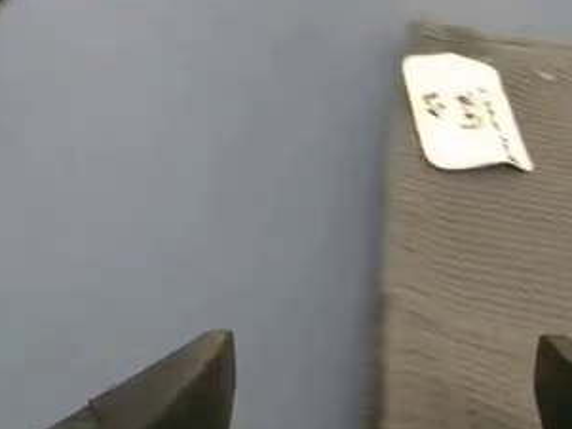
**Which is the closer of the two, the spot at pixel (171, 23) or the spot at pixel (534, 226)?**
Pretty sure it's the spot at pixel (534, 226).

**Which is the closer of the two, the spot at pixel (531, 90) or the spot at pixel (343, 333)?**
Pretty sure it's the spot at pixel (343, 333).

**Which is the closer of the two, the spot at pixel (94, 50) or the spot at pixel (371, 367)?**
Pretty sure it's the spot at pixel (371, 367).

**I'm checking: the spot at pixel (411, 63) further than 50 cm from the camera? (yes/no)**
No

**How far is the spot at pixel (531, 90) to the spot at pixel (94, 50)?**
roughly 16.6 cm

